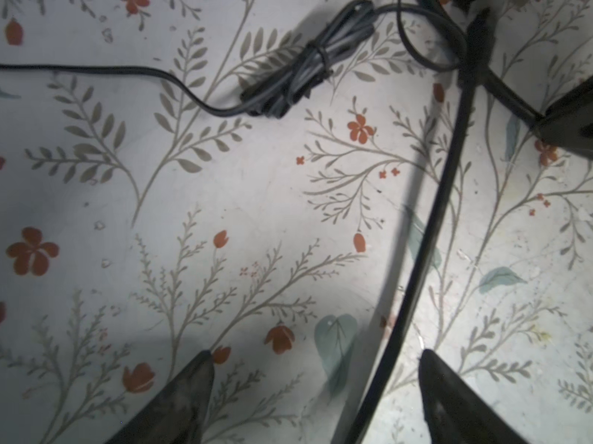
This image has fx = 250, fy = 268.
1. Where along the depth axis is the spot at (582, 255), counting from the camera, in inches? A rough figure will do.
about 5 in
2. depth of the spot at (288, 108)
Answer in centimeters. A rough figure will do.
about 12 cm
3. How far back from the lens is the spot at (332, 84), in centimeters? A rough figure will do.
about 12 cm
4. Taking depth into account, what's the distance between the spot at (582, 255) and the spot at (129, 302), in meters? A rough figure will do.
about 0.22 m
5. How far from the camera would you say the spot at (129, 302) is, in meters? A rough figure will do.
about 0.11 m
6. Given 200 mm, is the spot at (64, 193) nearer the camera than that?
yep
